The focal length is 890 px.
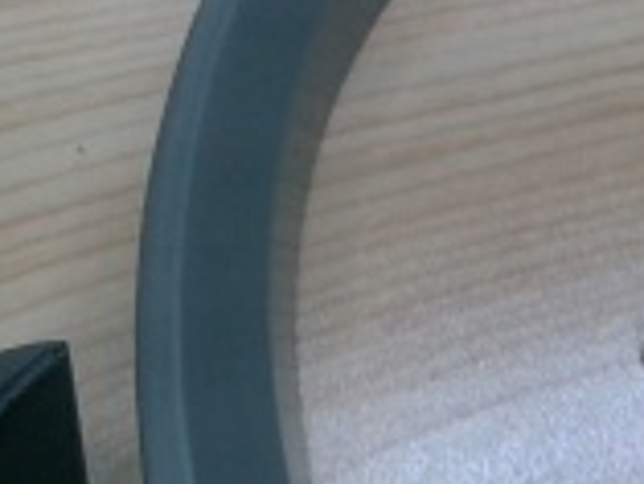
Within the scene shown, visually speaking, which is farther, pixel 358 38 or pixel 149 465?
pixel 358 38

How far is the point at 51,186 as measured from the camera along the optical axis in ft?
0.406

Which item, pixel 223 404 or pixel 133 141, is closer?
pixel 223 404

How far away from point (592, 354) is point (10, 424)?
2.50 inches

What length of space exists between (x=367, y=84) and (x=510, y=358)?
0.150 ft

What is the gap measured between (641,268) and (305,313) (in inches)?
1.66

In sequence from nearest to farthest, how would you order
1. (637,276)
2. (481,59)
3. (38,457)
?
(38,457) → (637,276) → (481,59)

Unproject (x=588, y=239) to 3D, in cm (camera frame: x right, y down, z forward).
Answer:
(3.4, 0.0, 11.1)

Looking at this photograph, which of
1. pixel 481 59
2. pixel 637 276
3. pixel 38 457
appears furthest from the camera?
pixel 481 59

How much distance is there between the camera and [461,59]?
128 millimetres

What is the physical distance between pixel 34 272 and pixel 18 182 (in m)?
0.015

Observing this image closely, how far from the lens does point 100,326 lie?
0.112 metres

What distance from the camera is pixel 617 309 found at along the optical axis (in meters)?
0.105

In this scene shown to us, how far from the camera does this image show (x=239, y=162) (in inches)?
3.86

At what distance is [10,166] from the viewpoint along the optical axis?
0.126 meters

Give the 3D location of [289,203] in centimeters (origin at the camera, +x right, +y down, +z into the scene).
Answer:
(-0.3, -0.4, 10.6)

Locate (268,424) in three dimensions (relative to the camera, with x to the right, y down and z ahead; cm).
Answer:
(-0.5, 1.7, 8.3)

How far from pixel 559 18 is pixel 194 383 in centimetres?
8.1

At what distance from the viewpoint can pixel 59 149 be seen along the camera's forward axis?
0.417 feet

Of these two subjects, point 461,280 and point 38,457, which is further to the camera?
point 461,280

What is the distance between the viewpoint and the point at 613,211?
0.112 meters

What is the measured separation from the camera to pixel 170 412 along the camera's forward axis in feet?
0.263
